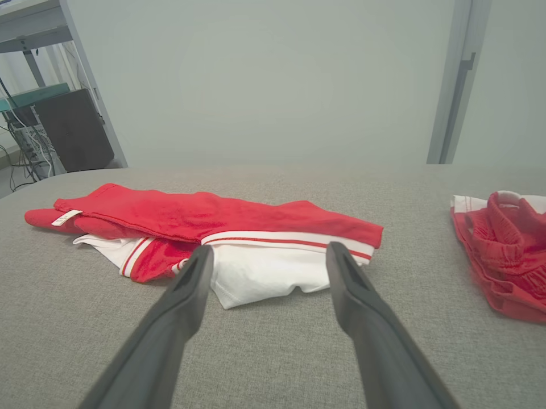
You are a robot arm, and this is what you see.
Depth estimate for point (301, 204), please.
Somewhere near 28.5 cm.
Next, the distance between point (301, 204) and point (152, 90).
Somewhere around 76.6 cm.
Kindly provide the distance between point (135, 21) and point (369, 97).
It's about 64.7 cm.
how far away is point (159, 94) from the camera in this shot
Its depth is about 85.3 cm.
Tell me how far into the scene point (135, 21) sits, measured from the camera.
It's about 76.6 cm away.
how far away is point (64, 133) from the camera in this shot
That's 152.8 cm.
